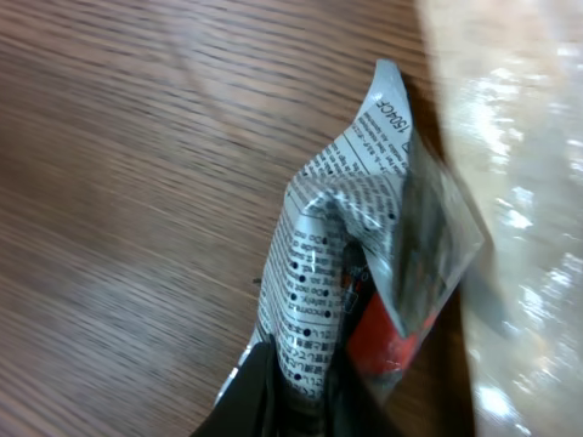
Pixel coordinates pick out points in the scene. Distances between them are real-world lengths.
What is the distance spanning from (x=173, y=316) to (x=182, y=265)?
0.02 metres

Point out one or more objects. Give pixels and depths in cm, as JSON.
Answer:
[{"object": "crumpled silvery packet", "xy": [323, 262], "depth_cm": 7.6}]

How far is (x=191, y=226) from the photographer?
5.07 inches

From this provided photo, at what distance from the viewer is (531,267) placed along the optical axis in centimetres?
10.0

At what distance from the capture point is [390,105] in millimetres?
100

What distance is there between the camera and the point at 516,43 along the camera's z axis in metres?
0.10

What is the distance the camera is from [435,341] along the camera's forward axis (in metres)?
0.11

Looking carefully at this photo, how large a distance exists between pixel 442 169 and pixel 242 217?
0.06 metres

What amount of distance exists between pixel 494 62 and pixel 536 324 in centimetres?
6.9

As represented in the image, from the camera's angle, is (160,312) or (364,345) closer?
(364,345)

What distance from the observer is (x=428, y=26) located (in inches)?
4.00

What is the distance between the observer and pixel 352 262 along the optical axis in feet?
0.27

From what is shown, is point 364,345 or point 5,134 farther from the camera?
point 5,134

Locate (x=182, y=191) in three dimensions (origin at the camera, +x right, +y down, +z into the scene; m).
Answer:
(-0.035, -0.009, 0.128)

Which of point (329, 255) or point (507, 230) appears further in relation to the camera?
point (507, 230)

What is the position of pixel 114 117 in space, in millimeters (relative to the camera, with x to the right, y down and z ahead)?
(-59, -34, 133)

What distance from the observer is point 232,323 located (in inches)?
5.04

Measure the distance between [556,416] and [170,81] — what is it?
5.80 inches
